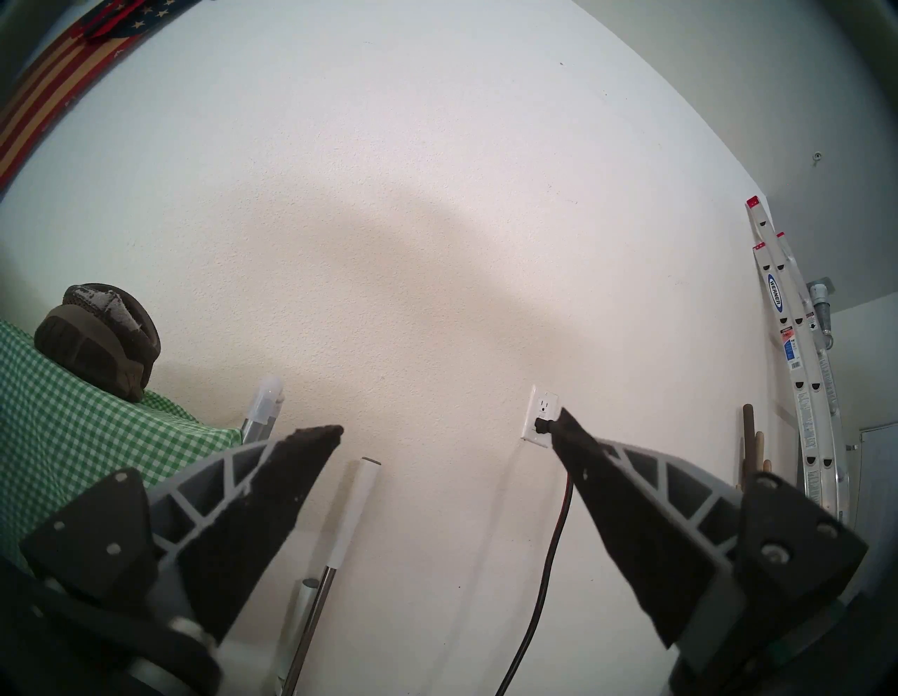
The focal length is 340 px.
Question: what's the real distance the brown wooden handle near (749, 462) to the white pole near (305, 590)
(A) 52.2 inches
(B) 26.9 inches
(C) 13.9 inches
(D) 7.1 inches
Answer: A

